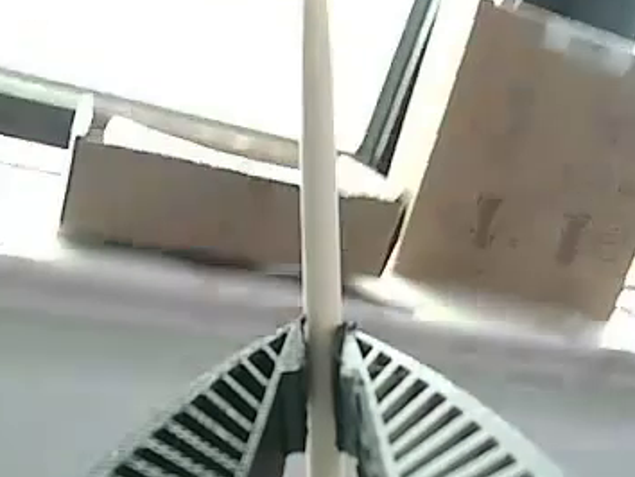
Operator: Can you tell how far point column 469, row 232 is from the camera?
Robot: Around 21.2 inches
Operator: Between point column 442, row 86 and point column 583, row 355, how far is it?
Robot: Around 7.8 inches
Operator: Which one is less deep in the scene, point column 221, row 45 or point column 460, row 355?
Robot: Point column 460, row 355
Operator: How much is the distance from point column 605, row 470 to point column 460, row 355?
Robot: Around 7.4 inches
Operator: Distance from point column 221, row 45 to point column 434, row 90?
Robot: Around 8.6 inches
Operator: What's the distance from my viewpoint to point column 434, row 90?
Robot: Around 20.8 inches
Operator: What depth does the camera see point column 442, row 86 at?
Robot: Around 20.5 inches
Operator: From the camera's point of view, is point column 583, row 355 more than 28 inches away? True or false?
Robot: False
